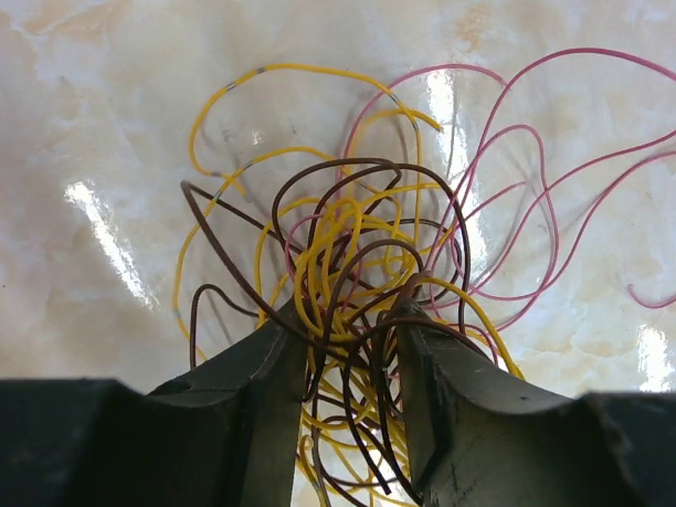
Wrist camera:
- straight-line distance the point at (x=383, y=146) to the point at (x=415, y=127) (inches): 0.5
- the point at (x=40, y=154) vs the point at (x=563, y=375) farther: point at (x=563, y=375)
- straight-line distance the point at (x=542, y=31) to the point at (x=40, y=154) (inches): 7.3
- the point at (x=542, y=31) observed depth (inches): 6.1
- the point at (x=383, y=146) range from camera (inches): 6.4
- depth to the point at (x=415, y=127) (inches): 6.3
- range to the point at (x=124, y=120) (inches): 5.9
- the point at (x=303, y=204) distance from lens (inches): 6.5
